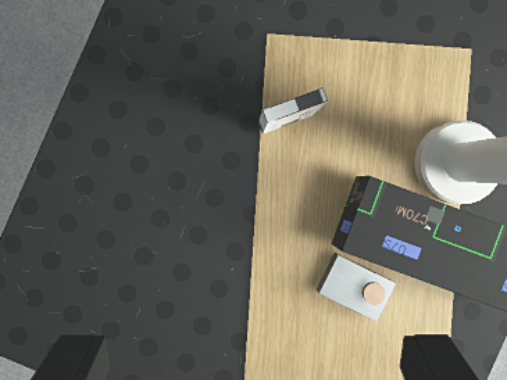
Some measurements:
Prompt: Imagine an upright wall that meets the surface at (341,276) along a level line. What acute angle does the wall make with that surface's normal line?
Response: 0°

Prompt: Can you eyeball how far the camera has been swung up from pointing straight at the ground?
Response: 2°

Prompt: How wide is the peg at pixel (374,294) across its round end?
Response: 2.3 centimetres

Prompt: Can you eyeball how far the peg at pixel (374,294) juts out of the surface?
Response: 0.7 centimetres

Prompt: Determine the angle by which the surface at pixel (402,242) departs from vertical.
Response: 90°

